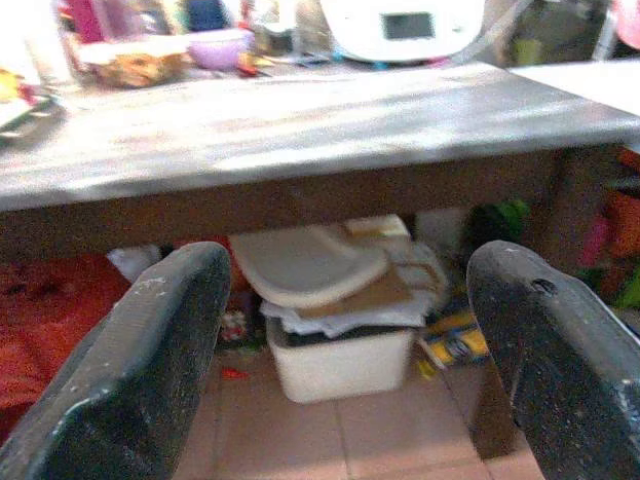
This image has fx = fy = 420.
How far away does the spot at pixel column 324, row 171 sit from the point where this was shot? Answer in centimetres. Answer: 40.4 cm
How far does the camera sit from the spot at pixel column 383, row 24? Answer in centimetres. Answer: 73.5 cm
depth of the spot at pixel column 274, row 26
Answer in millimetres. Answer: 862 mm
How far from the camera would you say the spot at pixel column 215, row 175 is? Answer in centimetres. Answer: 39.3 cm
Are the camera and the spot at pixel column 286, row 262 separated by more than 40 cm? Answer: yes
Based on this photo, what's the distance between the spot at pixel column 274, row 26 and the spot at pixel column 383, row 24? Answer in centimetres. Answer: 24.9 cm
